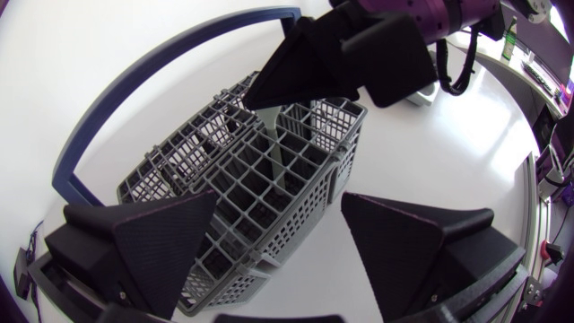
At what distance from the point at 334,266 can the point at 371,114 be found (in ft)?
0.84

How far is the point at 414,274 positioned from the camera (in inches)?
1.74

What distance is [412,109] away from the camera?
0.33 m

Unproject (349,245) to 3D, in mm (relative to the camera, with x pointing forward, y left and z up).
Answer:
(205, -82, -114)

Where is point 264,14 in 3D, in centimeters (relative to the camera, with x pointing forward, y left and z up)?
(11.9, 1.0, 9.1)

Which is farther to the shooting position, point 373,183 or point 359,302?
point 373,183

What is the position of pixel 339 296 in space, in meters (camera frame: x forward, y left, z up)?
(0.168, -0.066, -0.162)

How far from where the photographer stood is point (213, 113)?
0.669ft

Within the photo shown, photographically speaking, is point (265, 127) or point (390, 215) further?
point (265, 127)

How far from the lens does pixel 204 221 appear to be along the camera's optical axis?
86 millimetres

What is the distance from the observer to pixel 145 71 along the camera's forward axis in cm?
8.3

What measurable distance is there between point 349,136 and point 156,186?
0.573 feet

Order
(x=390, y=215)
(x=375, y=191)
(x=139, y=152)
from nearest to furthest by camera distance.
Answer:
(x=390, y=215), (x=375, y=191), (x=139, y=152)

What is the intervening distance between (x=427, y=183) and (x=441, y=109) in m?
0.20

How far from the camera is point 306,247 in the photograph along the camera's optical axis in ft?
0.70

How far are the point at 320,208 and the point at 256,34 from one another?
0.68m

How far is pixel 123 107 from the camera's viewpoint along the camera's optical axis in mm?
443

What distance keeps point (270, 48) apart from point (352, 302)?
0.63m

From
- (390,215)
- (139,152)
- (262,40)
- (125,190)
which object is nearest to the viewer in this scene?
(390,215)

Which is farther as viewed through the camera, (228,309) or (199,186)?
(228,309)

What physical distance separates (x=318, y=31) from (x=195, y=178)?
135mm

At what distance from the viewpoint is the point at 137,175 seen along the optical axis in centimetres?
15.9

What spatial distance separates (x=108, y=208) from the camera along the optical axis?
0.145 feet
